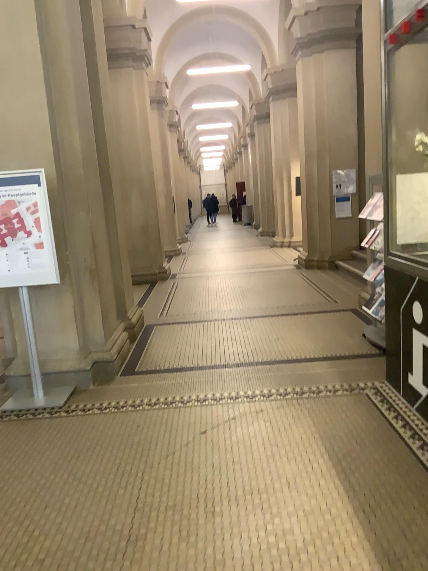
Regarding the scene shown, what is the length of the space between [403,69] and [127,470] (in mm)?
3974

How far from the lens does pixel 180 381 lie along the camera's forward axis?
403cm

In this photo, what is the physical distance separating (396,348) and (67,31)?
3.67 metres

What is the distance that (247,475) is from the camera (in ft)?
8.49

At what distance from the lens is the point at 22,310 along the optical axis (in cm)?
375

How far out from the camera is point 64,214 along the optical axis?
12.9ft

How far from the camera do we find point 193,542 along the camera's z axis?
2.12m

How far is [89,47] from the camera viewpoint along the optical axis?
4.23 meters

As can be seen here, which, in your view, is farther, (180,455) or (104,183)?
(104,183)

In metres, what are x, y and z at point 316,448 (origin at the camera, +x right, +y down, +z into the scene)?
(0.61, 1.00, 2.80)

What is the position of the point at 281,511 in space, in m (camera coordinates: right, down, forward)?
(0.33, 1.11, 2.27)

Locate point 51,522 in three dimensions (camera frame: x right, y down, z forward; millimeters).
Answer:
(-790, 1184, 2307)

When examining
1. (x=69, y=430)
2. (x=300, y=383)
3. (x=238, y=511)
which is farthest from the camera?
(x=300, y=383)

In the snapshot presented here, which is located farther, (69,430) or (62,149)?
(62,149)

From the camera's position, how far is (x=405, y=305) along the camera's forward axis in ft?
10.5

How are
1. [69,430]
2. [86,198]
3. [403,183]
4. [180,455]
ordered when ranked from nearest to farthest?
[180,455]
[69,430]
[403,183]
[86,198]

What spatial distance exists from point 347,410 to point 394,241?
1.29 m

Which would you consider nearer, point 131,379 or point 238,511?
point 238,511

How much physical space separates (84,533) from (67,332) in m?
2.11

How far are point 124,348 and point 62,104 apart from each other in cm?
226

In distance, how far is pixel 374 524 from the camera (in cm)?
213

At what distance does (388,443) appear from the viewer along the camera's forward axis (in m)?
2.79

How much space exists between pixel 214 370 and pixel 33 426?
158 cm
